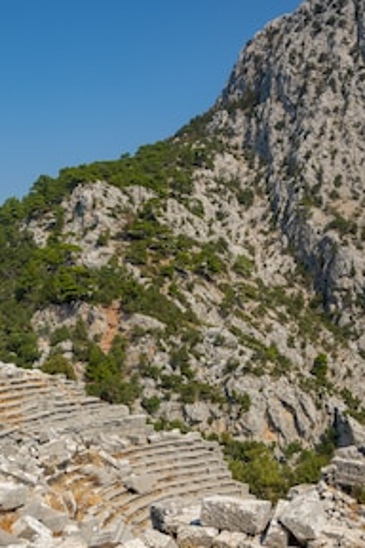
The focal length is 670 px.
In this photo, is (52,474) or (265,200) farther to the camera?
(265,200)

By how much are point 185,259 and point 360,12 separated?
41.5 metres

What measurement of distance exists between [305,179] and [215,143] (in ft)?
40.9

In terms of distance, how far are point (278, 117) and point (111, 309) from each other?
133ft

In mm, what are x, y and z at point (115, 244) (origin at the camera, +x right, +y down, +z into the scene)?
(-5245, -2184, 52418)

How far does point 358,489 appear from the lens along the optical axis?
17.4 metres

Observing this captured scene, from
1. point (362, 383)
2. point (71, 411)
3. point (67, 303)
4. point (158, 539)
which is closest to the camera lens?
point (158, 539)

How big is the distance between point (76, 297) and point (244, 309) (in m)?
14.3

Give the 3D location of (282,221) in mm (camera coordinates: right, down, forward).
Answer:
(9594, -4802, 69406)

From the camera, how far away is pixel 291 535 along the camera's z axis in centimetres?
983

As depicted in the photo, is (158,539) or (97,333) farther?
(97,333)

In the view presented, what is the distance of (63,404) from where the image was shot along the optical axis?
63.6 feet

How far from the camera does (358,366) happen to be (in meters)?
56.2

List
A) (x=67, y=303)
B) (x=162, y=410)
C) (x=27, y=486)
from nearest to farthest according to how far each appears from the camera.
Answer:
(x=27, y=486) < (x=162, y=410) < (x=67, y=303)

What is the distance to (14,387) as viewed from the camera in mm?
18881

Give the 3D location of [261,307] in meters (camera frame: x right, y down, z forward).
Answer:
(6.19, 2.78, 54.69)

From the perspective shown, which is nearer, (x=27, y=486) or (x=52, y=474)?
(x=27, y=486)

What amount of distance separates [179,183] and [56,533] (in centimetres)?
5793

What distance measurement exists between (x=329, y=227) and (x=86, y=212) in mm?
24230

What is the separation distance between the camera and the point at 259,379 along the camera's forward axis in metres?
41.8

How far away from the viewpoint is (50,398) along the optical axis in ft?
64.1

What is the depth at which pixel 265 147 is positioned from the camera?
77.0 m

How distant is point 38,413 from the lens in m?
17.7
